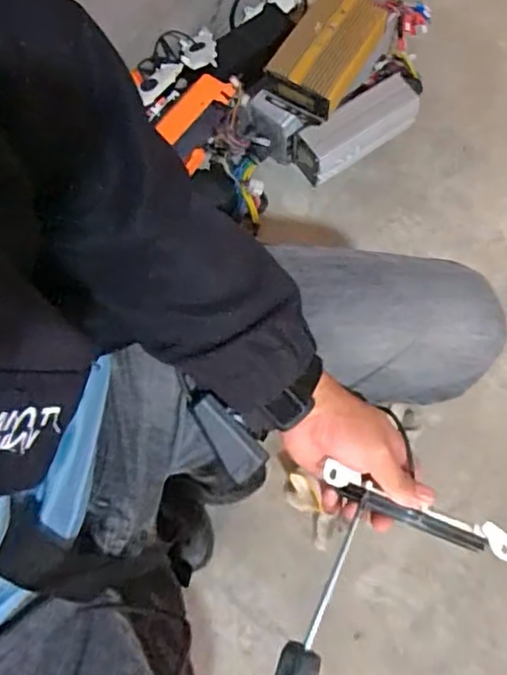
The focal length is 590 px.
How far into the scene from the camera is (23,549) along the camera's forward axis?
1.346ft

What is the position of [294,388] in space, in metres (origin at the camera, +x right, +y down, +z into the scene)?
(0.033, 0.030, 0.457)

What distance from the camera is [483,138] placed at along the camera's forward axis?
1013 millimetres

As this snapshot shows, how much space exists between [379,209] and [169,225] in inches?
27.50

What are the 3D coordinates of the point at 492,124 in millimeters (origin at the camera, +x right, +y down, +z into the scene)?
(459, -405, 1016)

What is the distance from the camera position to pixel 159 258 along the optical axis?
1.275 ft

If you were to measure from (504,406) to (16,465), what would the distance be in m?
0.802

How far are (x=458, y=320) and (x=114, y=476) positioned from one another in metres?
0.291

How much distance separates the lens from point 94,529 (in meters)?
0.461

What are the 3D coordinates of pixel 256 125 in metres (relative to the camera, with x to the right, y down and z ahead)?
(0.002, -0.354, 0.930)

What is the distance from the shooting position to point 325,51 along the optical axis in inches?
33.61

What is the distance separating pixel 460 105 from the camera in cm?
103.1

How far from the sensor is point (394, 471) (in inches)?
18.97

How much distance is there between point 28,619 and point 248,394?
186 millimetres

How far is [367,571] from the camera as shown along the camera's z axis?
2.988 ft

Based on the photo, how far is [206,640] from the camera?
908 millimetres

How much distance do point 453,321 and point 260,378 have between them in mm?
181
